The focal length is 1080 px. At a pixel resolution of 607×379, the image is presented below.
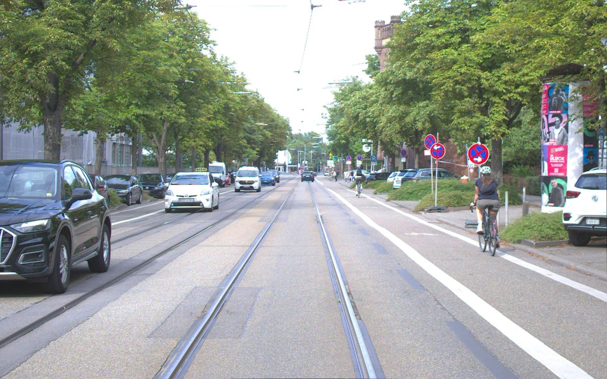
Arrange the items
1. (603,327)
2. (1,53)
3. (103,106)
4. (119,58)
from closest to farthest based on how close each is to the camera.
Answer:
(603,327) < (1,53) < (119,58) < (103,106)

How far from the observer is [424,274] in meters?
16.1

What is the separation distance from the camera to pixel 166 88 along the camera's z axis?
56.0 m

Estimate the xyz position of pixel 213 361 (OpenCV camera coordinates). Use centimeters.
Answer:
(-70, 139, 865)

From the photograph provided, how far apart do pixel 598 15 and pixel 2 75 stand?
17.8 metres

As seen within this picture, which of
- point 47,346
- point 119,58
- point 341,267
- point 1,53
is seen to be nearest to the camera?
point 47,346

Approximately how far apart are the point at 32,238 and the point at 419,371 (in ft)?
20.6

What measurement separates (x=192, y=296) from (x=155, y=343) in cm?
340

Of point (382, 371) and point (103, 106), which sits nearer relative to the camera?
point (382, 371)

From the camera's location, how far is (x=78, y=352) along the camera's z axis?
350 inches

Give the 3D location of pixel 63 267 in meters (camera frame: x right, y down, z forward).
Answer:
(-2.89, 0.99, 13.14)

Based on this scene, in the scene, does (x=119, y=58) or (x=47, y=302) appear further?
(x=119, y=58)

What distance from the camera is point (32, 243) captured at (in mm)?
12920

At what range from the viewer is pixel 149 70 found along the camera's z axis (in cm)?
4727

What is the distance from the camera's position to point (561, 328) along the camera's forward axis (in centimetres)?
1075

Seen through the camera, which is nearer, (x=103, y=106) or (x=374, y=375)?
(x=374, y=375)

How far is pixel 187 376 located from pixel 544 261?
1245 cm

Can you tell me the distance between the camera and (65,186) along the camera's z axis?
15.5 meters

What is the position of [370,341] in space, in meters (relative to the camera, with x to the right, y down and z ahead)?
(0.60, 1.35, 9.45)

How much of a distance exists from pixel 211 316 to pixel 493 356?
3438mm

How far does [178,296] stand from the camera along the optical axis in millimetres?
12922

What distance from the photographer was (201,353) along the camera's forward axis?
30.1 feet

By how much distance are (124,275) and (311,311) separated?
463 cm
